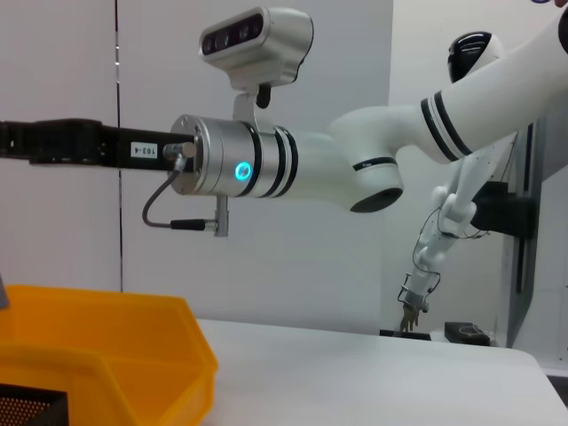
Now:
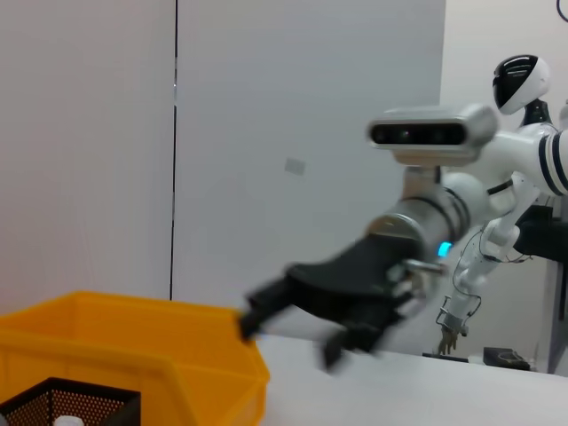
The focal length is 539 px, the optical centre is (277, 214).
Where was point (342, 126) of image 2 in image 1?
[292, 104]
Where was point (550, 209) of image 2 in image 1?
[506, 184]
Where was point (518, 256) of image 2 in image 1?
[476, 231]
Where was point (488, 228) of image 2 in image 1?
[446, 205]
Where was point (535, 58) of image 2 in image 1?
[489, 34]
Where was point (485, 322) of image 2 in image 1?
[446, 298]
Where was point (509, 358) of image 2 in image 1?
[470, 331]
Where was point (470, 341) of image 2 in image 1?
[432, 316]
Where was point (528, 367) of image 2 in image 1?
[488, 341]
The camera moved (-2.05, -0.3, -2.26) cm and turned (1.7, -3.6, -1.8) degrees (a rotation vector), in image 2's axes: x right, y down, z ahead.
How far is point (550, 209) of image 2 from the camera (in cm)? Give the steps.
Same point in image 1: (506, 184)
Lens distortion: small
Corrected for the turn = (506, 184) rotated by (-1.7, 3.6, 1.8) degrees = (547, 207)
Disparity in x = 547 − 550 = -3 px, too small to triangulate
Depth by eye ≈ 199.8 cm
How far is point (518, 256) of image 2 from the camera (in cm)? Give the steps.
Same point in image 1: (476, 231)
Lens distortion: small
Corrected for the turn = (476, 231) rotated by (-1.7, 3.6, 1.8) degrees = (515, 255)
Disparity in x = 515 − 518 = -3 px, too small to triangulate
Depth by eye ≈ 235.7 cm
